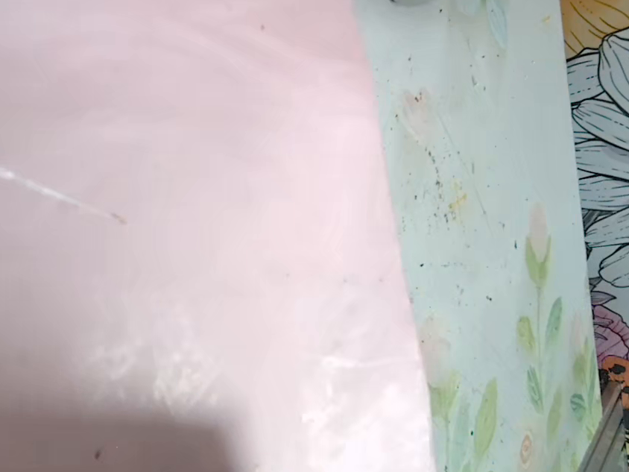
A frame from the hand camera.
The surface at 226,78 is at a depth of 0.09 m.
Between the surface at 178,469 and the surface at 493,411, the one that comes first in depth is the surface at 178,469.
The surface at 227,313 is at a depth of 0.09 m.
